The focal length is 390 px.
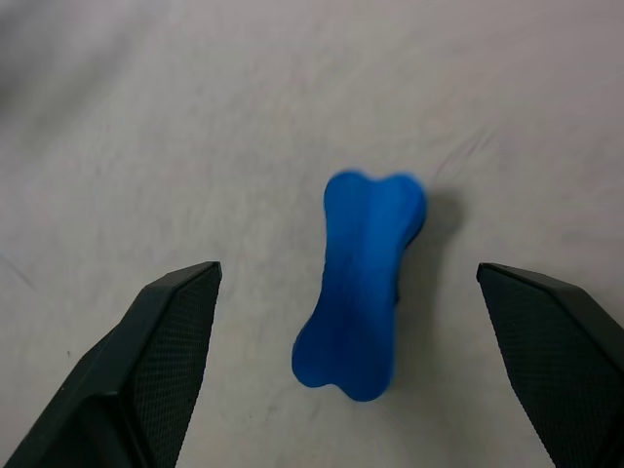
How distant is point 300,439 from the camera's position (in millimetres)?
137

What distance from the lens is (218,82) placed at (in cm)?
20.1

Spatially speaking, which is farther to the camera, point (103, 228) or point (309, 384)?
point (103, 228)

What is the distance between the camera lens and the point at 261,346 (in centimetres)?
15.5

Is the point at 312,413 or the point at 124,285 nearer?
the point at 312,413

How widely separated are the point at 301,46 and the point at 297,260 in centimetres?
10.4

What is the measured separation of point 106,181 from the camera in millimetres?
218

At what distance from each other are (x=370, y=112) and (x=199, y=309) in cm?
11.6

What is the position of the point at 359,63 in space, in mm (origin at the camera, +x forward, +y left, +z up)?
(171, -23, 76)

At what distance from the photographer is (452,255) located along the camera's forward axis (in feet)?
0.440

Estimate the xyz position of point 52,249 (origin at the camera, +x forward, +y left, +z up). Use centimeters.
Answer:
(21.9, 14.7, -0.9)

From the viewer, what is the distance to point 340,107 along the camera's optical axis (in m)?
0.171

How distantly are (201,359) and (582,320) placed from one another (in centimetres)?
7.7

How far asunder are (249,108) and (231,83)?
0.020 m

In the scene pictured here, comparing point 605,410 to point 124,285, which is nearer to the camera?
point 605,410

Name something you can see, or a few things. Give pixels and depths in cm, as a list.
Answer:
- eraser [362,283]: 12.8 cm

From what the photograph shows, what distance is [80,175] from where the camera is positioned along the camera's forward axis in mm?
227

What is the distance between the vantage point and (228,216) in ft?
0.596
